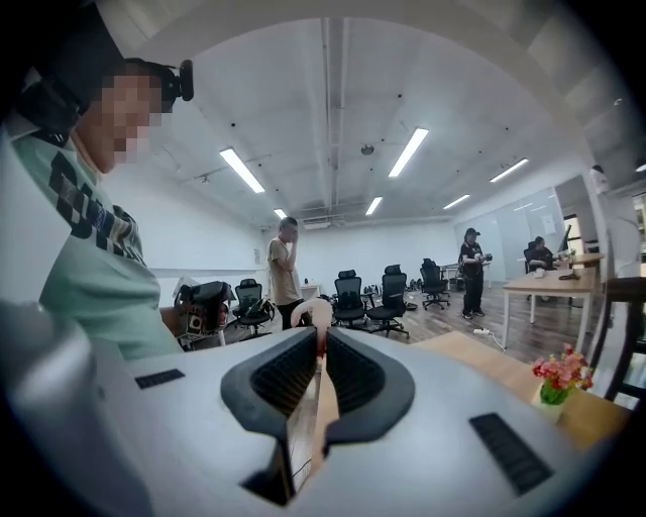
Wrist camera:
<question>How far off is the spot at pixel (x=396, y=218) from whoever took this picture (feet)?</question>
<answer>17.4 ft.</answer>
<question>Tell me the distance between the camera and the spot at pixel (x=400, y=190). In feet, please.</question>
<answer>15.6 ft.</answer>
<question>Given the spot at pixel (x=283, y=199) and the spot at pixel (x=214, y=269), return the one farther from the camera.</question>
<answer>The spot at pixel (x=283, y=199).</answer>
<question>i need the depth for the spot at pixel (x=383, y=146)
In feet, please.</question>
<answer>9.1 ft.</answer>
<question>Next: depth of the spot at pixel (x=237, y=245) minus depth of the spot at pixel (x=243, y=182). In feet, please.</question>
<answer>3.8 ft.</answer>
